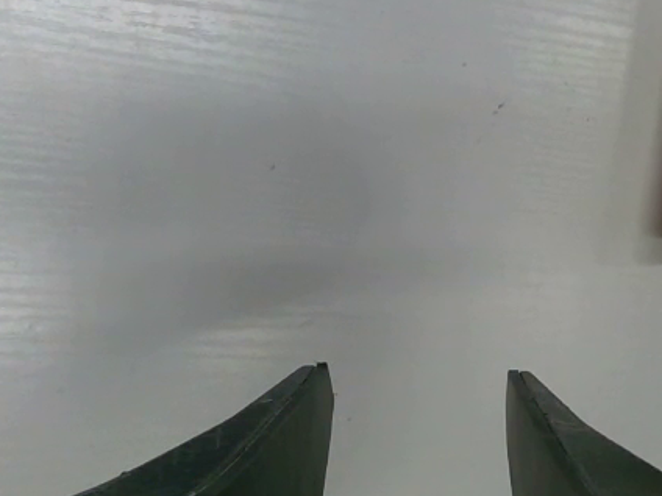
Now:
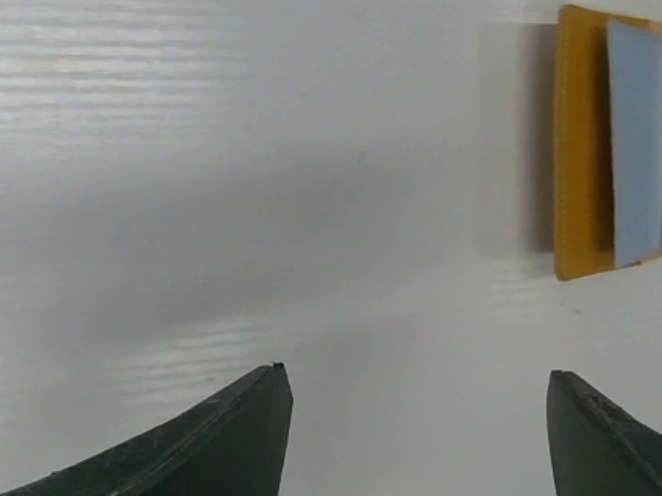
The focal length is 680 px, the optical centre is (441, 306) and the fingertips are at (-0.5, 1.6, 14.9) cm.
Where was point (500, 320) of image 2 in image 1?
[608, 304]
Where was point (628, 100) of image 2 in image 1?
out of view
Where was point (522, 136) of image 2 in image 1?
out of view
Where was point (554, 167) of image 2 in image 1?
out of view
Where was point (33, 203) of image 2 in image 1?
[158, 108]
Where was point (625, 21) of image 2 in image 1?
out of view
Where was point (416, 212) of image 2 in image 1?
[544, 177]
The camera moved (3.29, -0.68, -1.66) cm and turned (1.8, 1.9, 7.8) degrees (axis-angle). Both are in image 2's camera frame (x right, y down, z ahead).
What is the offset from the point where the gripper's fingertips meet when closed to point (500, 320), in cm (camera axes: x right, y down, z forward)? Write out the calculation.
In image 1: (608, 304)
Lens distortion: small
Without the rotation = (608, 304) rotated by (-1.8, -1.9, -7.8) degrees = (584, 304)
Disparity in x = 584 − 500 = 84 px
Pixels from centre = 584 − 441 = 143 px
Depth = (focal length × move right − pixels from centre × move ahead) / disparity = (680 × 3.29 − 143 × (-1.66)) / 84 = (2237.2 − (-237.38)) / 84 = 2474.58 / 84 = 29.5 cm
Right of the camera = (x − centre x) × depth / focal length = (500 − 441) × 29.5 / 680 = 2.6 cm
Down from the camera = (y − centre y) × depth / focal length = (320 − 306) × 29.5 / 680 = 0.6 cm
Offset = (right, down, depth) − fingertips = (2.6, 0.6, 29.5) − (-0.5, 1.6, 14.9) = (3.1, -1.0, 14.6) cm
Would the fingertips close on that exact spot? no
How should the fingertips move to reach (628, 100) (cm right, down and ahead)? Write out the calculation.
In image 1: out of view, so can't triangulate
Estimated depth ≈ 26.7 cm
Right of the camera = (x − centre x) × depth / focal length = (628 − 441) × 26.7 / 680 = 7.3 cm
Down from the camera = (y − centre y) × depth / focal length = (100 − 306) × 26.7 / 680 = -8.1 cm
Offset = (right, down, depth) − fingertips = (7.3, -8.1, 26.7) − (-0.5, 1.6, 14.9) = (7.8, -9.7, 11.8) cm
Would the fingertips close on that exact spot? no
